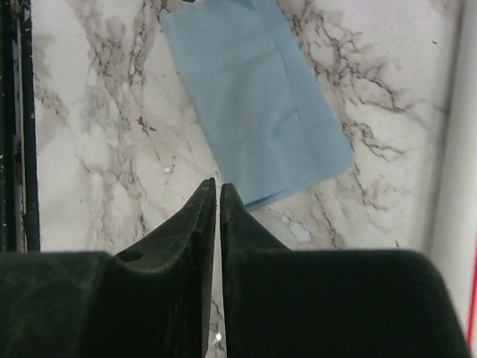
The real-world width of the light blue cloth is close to 7.3 centimetres.
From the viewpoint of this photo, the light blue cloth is 20.2 centimetres away.
